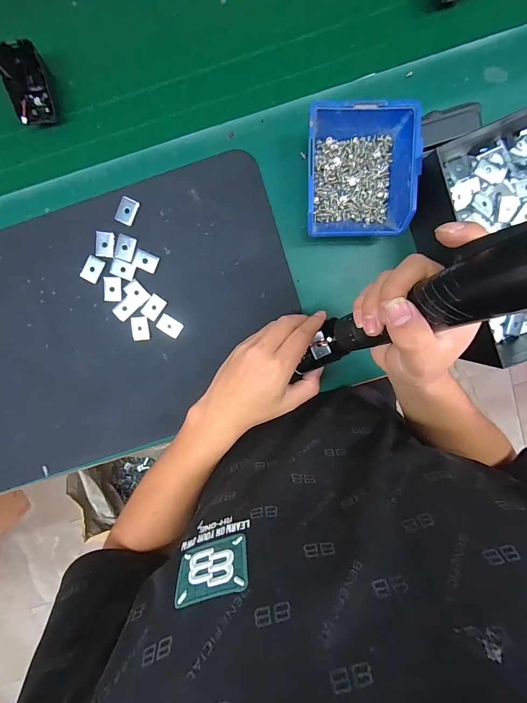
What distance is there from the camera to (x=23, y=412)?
40.1cm

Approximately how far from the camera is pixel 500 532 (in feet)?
0.610

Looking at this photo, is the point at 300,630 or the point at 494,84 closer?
the point at 300,630

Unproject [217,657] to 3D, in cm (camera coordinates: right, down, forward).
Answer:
(-2.3, 15.3, 15.6)

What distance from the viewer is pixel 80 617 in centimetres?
24.2

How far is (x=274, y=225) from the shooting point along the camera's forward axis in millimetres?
377

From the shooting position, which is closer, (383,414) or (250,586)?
(250,586)

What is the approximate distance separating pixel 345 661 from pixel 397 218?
1.223 feet

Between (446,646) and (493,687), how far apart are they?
1.9 cm

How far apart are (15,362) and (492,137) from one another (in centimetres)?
62.3

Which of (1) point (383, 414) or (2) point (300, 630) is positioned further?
(1) point (383, 414)

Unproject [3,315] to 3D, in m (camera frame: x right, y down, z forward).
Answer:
(-0.319, -0.045, 0.383)

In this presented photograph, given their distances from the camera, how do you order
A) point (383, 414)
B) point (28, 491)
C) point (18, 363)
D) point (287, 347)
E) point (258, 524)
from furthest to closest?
point (28, 491)
point (18, 363)
point (383, 414)
point (287, 347)
point (258, 524)

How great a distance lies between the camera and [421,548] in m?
0.187

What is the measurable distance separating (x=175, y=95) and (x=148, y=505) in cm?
44.8

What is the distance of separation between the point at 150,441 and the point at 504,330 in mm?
465

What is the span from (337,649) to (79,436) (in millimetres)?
377

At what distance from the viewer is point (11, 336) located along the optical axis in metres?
0.387

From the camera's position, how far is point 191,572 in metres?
0.191

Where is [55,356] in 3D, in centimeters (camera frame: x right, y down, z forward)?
(-26.0, 0.6, 39.0)

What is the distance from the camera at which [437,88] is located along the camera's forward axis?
0.362 metres

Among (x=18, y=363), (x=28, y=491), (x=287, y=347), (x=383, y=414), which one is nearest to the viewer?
(x=287, y=347)

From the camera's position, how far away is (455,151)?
0.346 m
